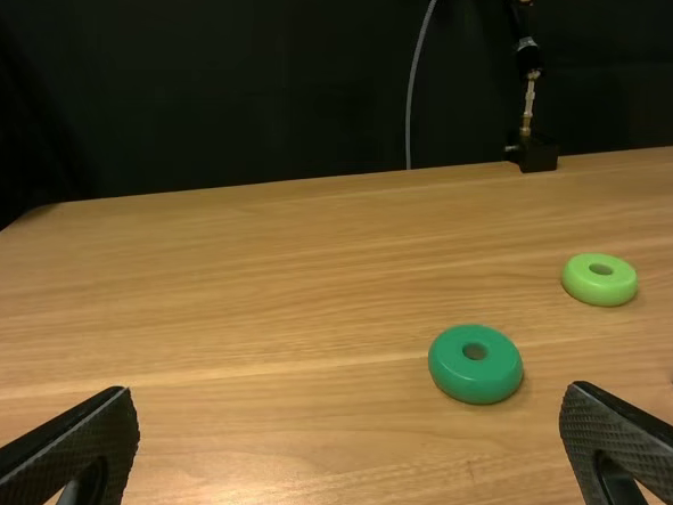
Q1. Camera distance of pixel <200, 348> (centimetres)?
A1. 33.5

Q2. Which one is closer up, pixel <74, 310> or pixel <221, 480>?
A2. pixel <221, 480>

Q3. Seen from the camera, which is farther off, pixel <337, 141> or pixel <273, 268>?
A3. pixel <337, 141>

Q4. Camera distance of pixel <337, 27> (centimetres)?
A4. 60.7

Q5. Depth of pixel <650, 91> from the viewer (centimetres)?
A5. 67.9

